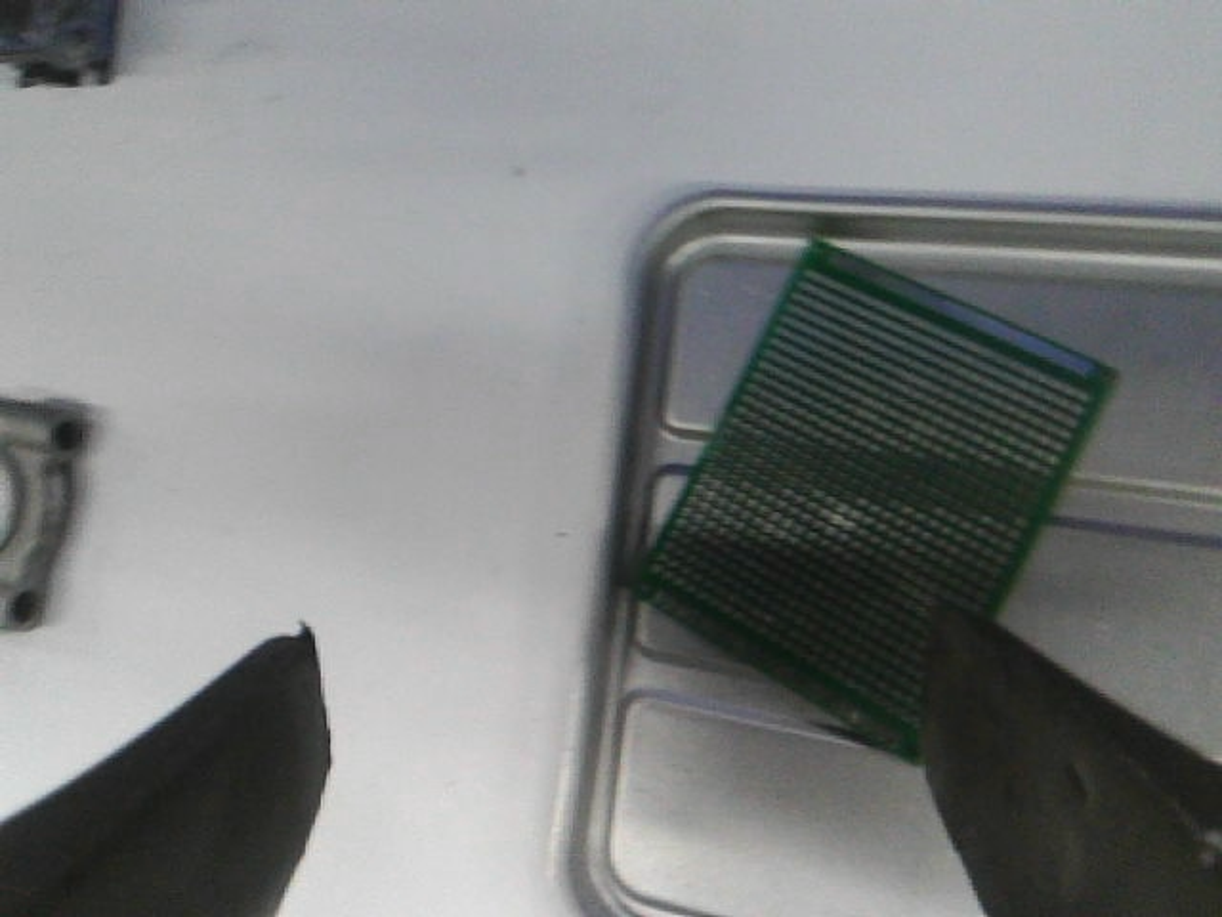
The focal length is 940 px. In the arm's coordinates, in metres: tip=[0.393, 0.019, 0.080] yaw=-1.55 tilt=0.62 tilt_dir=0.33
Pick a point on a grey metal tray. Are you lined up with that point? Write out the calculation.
Grey metal tray: pixel (728, 803)
Going straight down, the gripper lands at: (705, 679)
Offset right in the picture ≈ 0.003 m
Offset up in the picture ≈ -0.022 m
Picture right, in the arm's axes = (cos(yaw), sin(yaw)) = (cos(-1.55), sin(-1.55)) = (0.021, -1.000)
Picture up, in the arm's axes = (-sin(yaw), cos(yaw)) = (1.000, 0.021)
Move = offset right × picture right + offset up × picture up = 0.003 × (0.021, -1.000) + (-0.022) × (1.000, 0.021) = (-0.022, -0.003) m
Target = tip + move = (0.393, 0.019) + (-0.022, -0.003) = (0.371, 0.016) m
Distance to move = √((-0.022)² + (-0.003)²) = 0.022 m
Lined up (within 0.02 m)? 0.022 ≥ 0.02, so no
